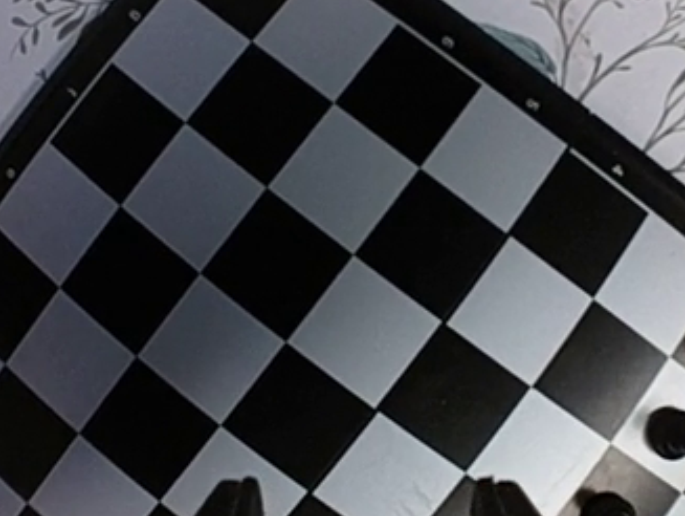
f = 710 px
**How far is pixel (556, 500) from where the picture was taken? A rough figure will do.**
8 inches

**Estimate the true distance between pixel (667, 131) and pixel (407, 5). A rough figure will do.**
4 inches

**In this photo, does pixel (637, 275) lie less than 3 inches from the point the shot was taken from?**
nope

